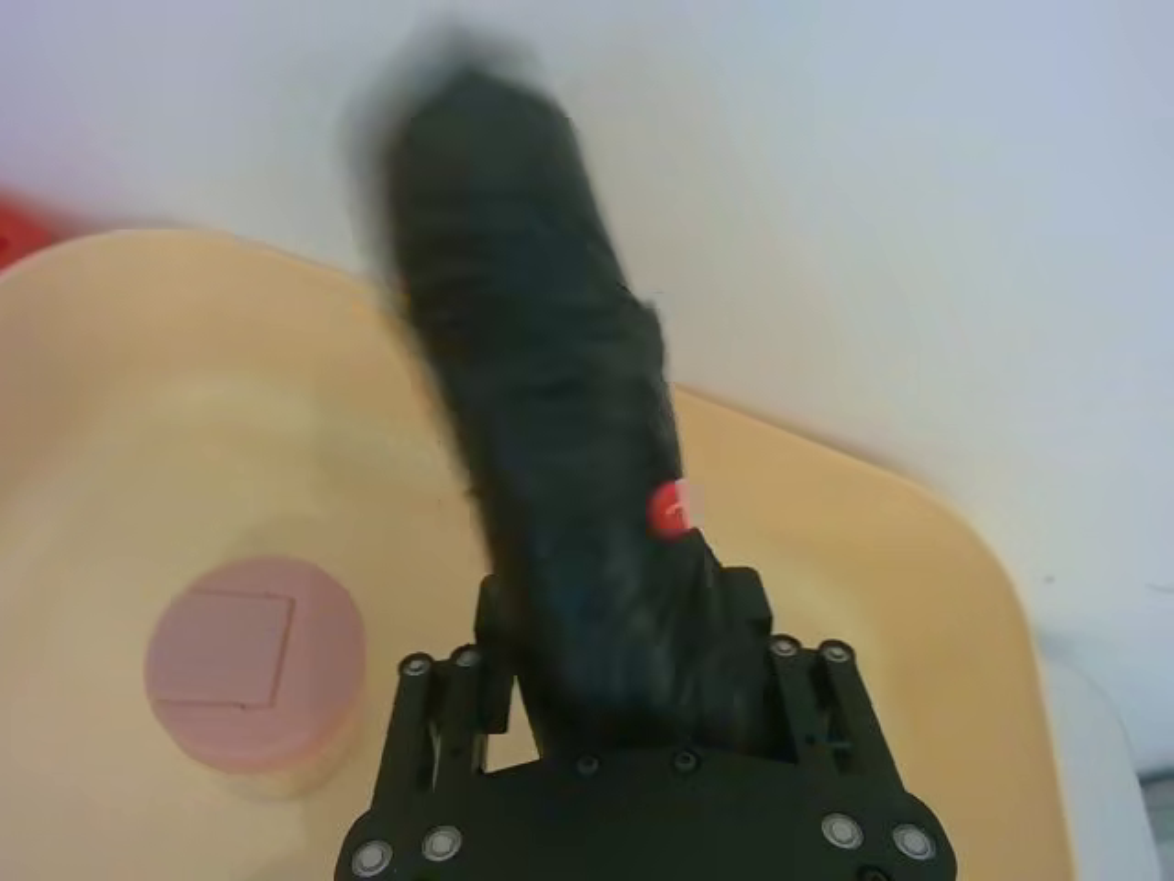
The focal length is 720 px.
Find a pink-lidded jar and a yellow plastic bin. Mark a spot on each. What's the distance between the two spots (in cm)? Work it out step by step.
Pink-lidded jar: at (254, 674), depth ≈ 16.9 cm
Yellow plastic bin: at (213, 404), depth ≈ 27.7 cm
Gap across the image ≈ 9.6 cm
Depth gap = 27.7 − 16.9 = 10.8 cm
Total distance = √(gap across the image² + depth gap²) = √(9.6² + 10.8²) = 14.4 cm
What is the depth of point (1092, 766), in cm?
32.0
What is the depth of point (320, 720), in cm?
16.9
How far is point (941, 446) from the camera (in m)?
0.248
